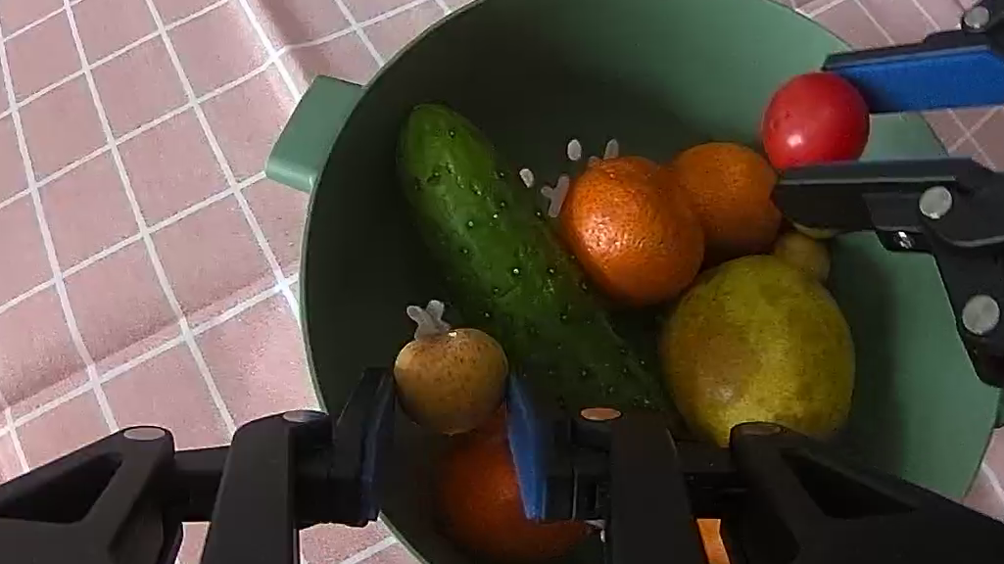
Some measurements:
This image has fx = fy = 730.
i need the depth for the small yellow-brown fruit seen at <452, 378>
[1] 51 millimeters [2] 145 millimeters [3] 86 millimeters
2
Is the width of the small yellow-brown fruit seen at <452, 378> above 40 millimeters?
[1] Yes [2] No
2
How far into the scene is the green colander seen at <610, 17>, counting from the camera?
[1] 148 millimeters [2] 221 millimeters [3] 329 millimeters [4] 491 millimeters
2
